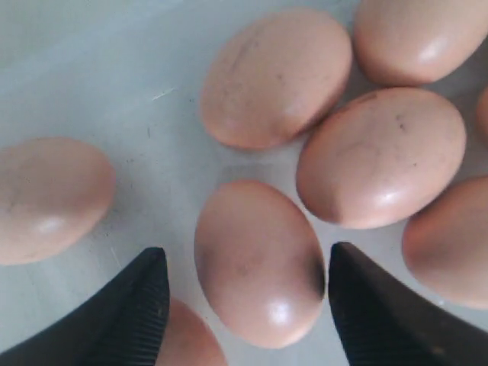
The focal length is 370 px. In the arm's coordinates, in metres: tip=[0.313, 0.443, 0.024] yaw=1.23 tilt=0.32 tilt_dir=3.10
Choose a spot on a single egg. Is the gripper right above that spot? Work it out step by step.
Single egg: at (259, 263)
Going straight down, the gripper lands at: (247, 273)
Offset right in the image ≈ 0.005 m
Offset up in the image ≈ 0.008 m
Image right, in the arm's axes = (cos(yaw), sin(yaw)) = (cos(1.23), sin(1.23)) = (0.334, 0.942)
Image up, in the arm's axes = (-sin(yaw), cos(yaw)) = (-0.942, 0.334)
Move = offset right * image right + offset up * image up = 0.005 * (0.334, 0.942) + 0.008 * (-0.942, 0.334) = (-0.006, 0.007) m
New position = tip + move = (0.313, 0.443) + (-0.006, 0.007) = (0.307, 0.450) m
Length of the move = sqrt((-0.006)^2 + 0.007^2) = 0.009 m
Lined up (within 0.02 m)? 0.009 < 0.02, so yes
